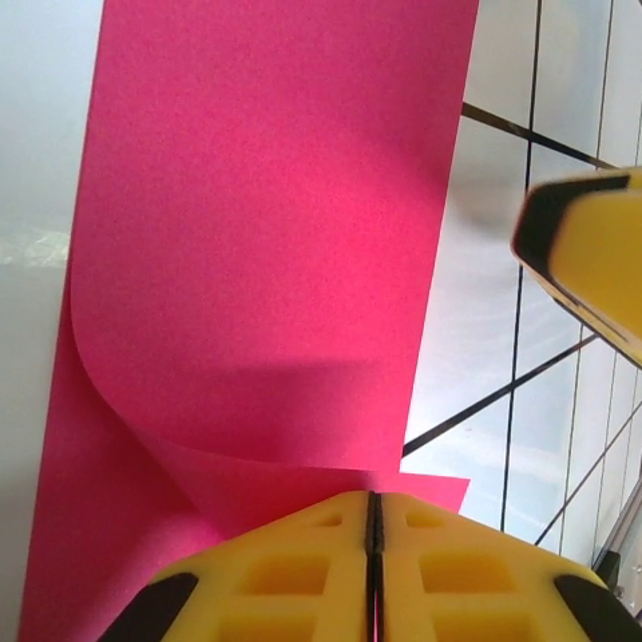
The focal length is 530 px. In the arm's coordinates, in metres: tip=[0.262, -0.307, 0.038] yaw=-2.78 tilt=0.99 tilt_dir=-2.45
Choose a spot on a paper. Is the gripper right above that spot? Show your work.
Paper: pixel (264, 229)
Going straight down, the gripper lands at: (262, 473)
Error right in the image ≈ 0.002 m
Error up in the image ≈ 0.051 m
Image right, in the arm's axes = (cos(yaw), sin(yaw)) = (cos(-2.78), sin(-2.78)) = (-0.935, -0.354)
Image up, in the arm's axes = (-sin(yaw), cos(yaw)) = (0.354, -0.935)
Move = error right × image right + error up × image up = 0.002 × (-0.935, -0.354) + 0.051 × (0.354, -0.935) = (0.016, -0.048) m
New position = tip + move = (0.262, -0.307) + (0.016, -0.048) = (0.278, -0.355) m
Distance to move = √(0.016² + (-0.048)²) = 0.051 m
Lined up (within 0.02 m)? 0.051 ≥ 0.02, so no
